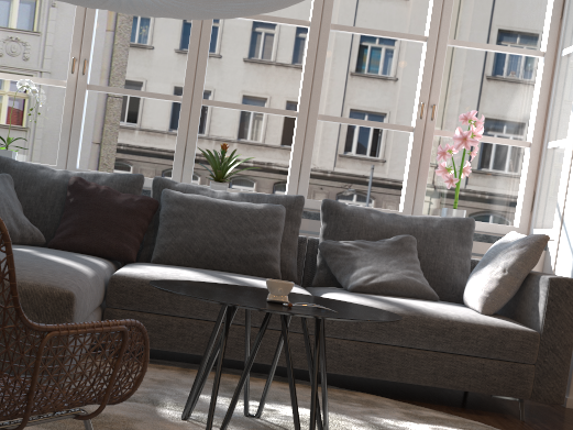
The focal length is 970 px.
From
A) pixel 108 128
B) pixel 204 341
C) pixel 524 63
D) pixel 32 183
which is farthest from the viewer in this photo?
pixel 108 128

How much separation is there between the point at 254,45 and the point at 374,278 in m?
57.0

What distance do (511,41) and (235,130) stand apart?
16834 millimetres

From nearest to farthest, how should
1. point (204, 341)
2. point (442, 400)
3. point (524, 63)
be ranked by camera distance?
point (204, 341), point (442, 400), point (524, 63)

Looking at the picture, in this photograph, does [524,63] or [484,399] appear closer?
[484,399]

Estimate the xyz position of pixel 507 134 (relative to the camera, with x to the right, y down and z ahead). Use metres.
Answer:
(11.89, -4.31, 54.78)

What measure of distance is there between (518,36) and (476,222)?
51293mm

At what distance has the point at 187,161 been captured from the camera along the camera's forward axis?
575 centimetres

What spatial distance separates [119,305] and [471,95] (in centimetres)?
5283

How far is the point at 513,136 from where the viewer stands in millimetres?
54695

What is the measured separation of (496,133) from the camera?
5495 cm

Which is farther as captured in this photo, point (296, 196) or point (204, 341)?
point (296, 196)

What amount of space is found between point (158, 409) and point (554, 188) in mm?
26267

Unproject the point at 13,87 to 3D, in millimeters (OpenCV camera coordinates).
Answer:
(-17559, -8259, 61774)

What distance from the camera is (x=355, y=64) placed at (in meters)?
59.4

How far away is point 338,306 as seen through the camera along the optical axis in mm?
3317

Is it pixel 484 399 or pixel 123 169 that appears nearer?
pixel 484 399

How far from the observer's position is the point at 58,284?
3305 millimetres

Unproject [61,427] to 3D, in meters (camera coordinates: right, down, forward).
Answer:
(-0.69, 0.66, 2.92)

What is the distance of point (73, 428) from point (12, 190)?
2.27 metres

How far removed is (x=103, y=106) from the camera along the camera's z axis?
61.1 metres

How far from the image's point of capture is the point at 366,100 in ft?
194

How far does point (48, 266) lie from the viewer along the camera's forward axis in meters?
3.71
